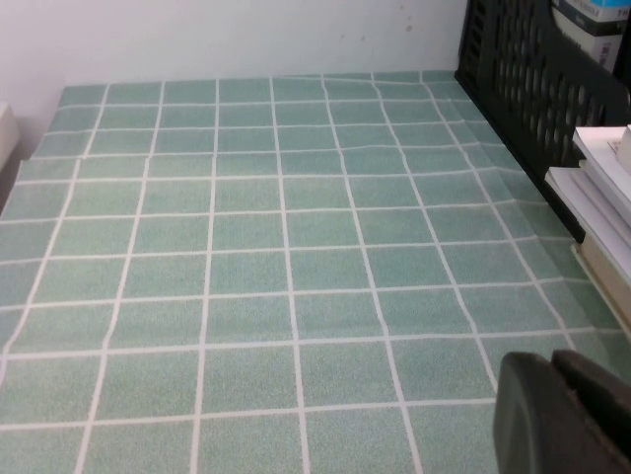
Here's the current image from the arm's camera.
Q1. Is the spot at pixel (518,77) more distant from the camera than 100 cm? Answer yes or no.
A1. no

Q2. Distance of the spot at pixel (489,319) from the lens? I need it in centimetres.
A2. 34.1 cm

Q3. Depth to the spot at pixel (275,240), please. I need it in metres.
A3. 0.392 m

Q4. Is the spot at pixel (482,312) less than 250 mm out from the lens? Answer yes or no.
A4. no

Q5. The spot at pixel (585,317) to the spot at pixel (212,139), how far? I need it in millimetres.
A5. 308 mm

